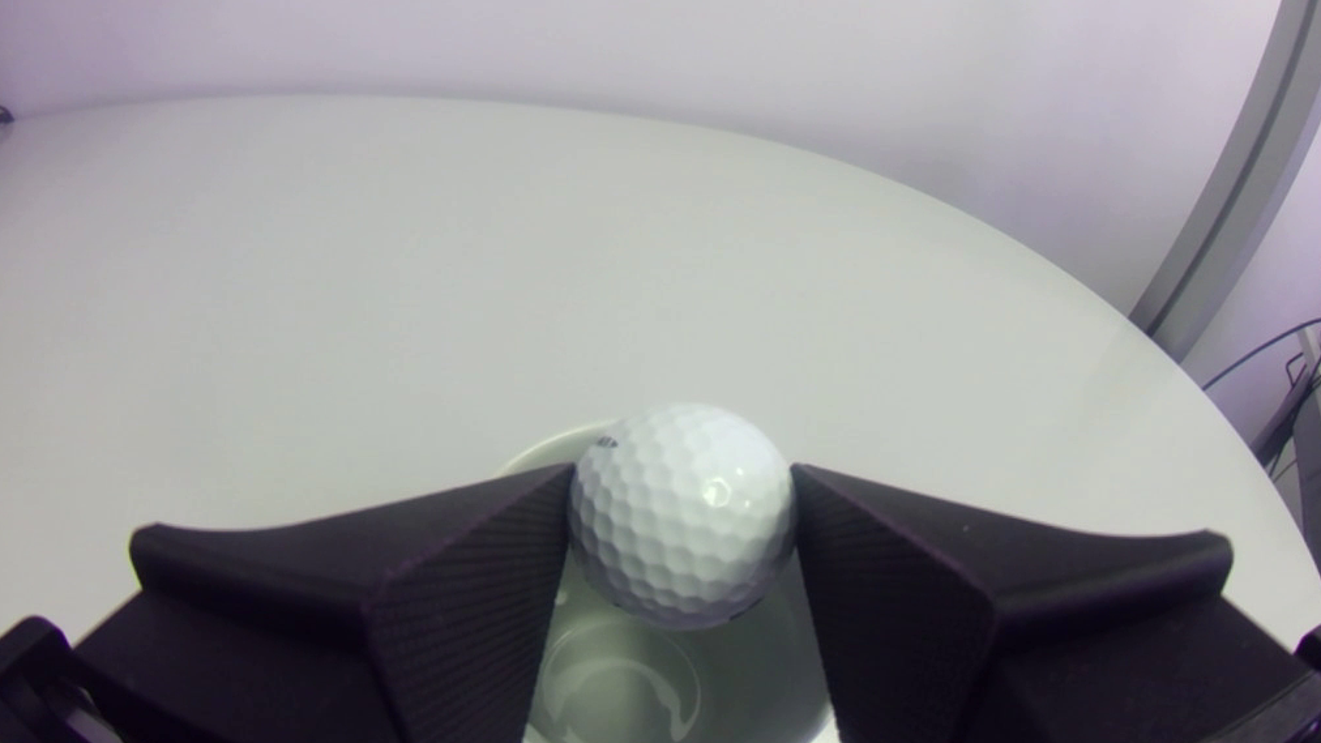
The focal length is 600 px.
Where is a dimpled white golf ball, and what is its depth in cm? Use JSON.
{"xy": [680, 504], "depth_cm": 11.6}
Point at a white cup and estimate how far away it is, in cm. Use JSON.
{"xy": [675, 713], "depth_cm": 15.9}
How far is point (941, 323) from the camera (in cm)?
36.0
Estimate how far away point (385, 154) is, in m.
0.406
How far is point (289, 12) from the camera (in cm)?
43.7
